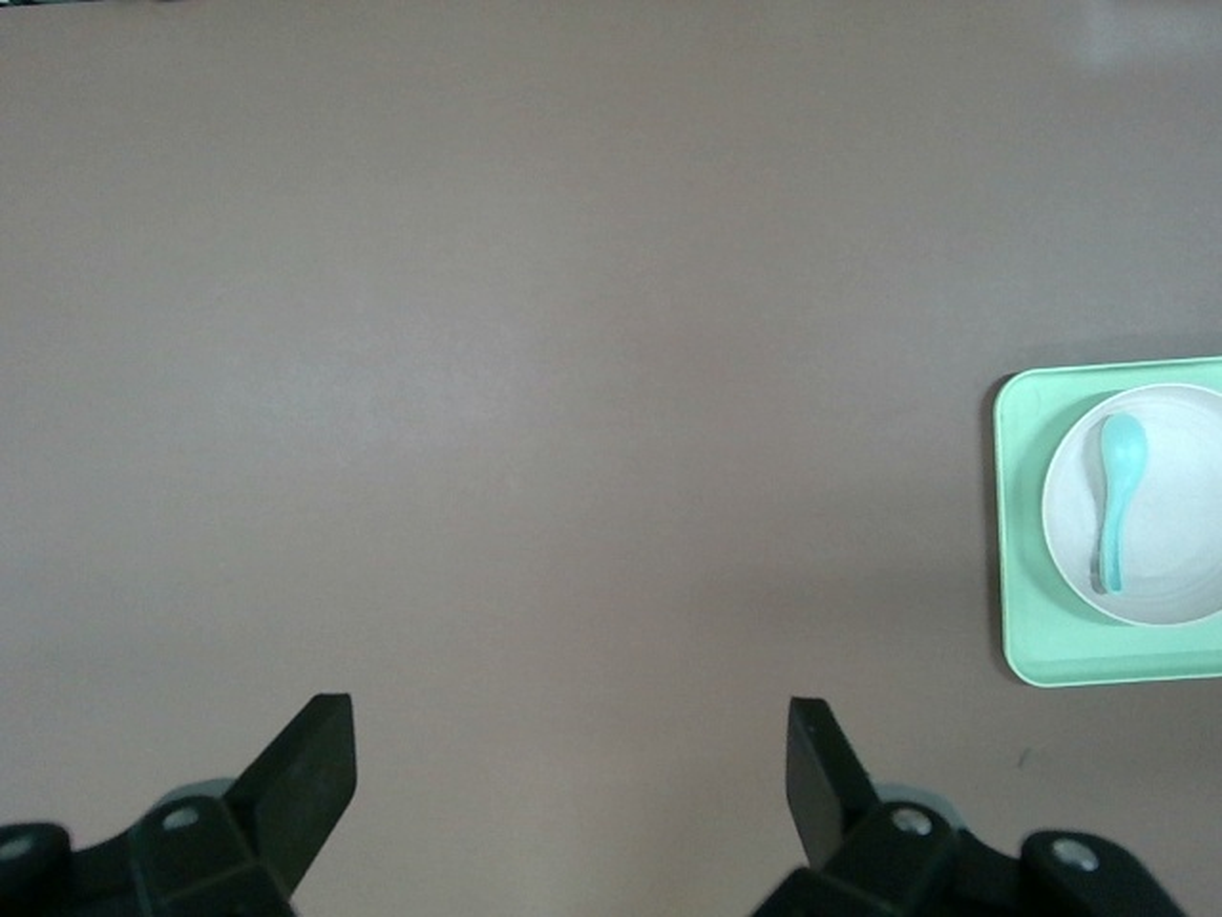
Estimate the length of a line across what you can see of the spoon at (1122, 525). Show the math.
Real size ≈ 14.8 cm
Edges: (1121, 589), (1124, 413)
Size in pixels = √((1124 - 1121)² + (589 - 413)²) = 176 px
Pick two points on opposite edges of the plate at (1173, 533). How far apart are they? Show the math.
Real size ≈ 19.3 cm
Edges: (1132, 390), (1132, 621)
Size in pixels = 621 - 390 = 231 px
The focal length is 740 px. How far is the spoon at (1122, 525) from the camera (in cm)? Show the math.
Depth = focal length · real size / size in pixels = 740 · 14.8 / 176 = 62.2 cm
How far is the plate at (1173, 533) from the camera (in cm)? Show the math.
Depth = focal length · real size / size in pixels = 740 · 19.3 / 231 = 61.8 cm
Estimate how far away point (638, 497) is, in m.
0.627
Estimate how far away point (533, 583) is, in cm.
63.1
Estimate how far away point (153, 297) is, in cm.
62.6
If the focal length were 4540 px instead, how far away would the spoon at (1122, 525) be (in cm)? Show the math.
Depth = focal length · real size / size in pixels = 4540 · 14.8 / 176 = 381.8 cm
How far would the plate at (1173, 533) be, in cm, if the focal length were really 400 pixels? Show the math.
Depth = focal length · real size / size in pixels = 400 · 19.3 / 231 = 33.4 cm
